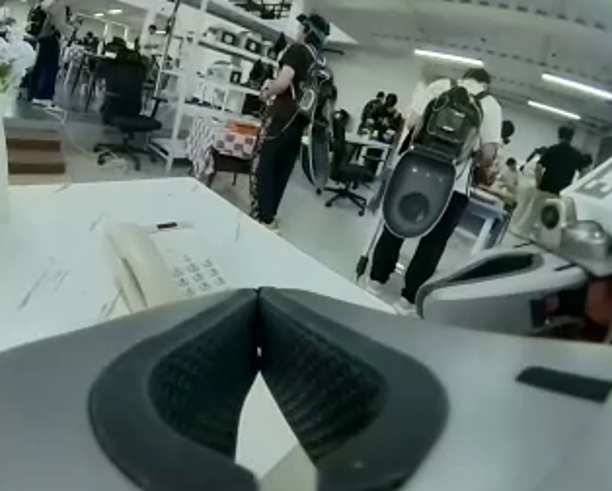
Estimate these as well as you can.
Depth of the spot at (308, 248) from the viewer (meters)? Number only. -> 2.37
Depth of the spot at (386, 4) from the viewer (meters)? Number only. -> 3.33
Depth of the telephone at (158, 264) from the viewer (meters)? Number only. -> 0.39
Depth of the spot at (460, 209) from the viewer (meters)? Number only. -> 1.66
